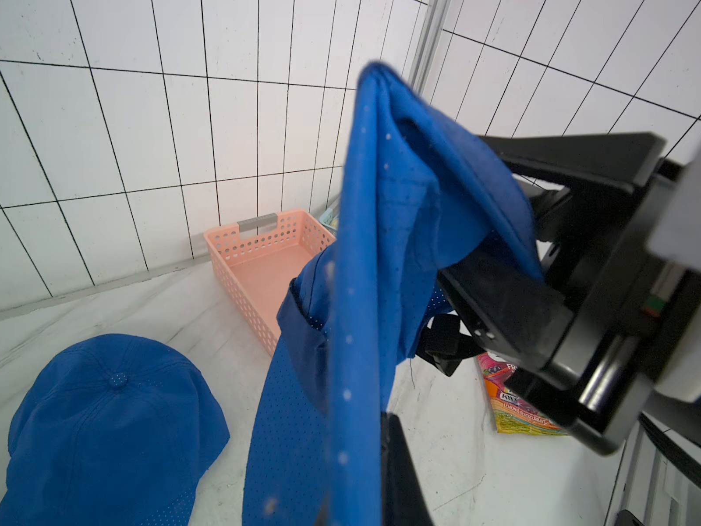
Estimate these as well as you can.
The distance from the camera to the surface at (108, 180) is 43.3 cm.
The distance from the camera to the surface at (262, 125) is 54.3 cm.
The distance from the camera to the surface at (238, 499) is 33.7 cm.
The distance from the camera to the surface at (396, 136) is 7.4 cm.
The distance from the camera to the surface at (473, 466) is 41.0 cm.
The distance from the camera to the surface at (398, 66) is 65.6 cm.
